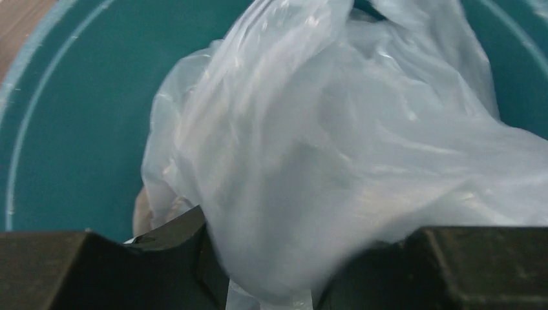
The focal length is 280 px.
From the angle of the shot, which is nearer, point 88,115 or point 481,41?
point 481,41

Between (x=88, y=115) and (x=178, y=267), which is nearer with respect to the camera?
(x=178, y=267)

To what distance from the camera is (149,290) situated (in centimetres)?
5.0

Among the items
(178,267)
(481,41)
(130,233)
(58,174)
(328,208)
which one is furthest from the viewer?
(130,233)

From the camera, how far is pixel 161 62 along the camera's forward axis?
155 millimetres

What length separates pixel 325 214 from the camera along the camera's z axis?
3.36 inches

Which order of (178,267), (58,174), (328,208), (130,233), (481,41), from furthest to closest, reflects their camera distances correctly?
(130,233) → (58,174) → (481,41) → (328,208) → (178,267)

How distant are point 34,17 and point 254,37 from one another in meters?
0.501

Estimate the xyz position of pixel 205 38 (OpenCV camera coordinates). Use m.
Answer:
(-0.037, -0.065, 0.152)

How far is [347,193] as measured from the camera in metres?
0.088

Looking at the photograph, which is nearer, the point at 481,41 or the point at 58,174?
the point at 481,41

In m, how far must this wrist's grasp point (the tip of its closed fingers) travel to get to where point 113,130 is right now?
0.099

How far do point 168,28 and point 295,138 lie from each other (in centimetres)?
9.4

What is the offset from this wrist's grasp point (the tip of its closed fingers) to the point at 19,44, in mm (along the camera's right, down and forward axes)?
(-391, -191, 277)

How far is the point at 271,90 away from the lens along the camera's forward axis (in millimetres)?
102

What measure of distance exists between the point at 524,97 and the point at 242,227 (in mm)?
118

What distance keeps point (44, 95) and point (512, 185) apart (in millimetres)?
186

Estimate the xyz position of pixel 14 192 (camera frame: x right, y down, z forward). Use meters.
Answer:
(-0.120, 0.017, 0.128)

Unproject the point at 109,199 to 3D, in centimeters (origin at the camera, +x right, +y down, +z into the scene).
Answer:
(-10.6, 2.7, 17.8)

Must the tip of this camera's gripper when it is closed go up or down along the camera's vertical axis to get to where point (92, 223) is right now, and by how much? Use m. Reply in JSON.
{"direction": "down", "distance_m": 0.024}

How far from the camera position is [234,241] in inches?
3.62

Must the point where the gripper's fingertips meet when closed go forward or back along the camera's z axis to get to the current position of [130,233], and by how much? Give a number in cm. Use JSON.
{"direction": "forward", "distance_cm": 4.0}

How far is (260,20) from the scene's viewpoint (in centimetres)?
11.4

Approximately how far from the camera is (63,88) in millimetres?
127

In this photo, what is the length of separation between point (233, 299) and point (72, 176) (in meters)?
0.112

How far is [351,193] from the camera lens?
0.288ft

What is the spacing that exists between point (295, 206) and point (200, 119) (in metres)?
0.052
